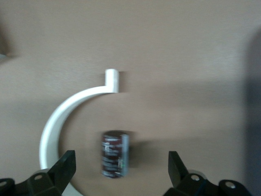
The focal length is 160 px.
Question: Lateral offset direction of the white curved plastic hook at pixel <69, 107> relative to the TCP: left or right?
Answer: left

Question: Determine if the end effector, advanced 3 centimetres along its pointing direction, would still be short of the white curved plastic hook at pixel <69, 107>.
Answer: no

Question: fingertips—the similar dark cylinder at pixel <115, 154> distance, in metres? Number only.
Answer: 0.009

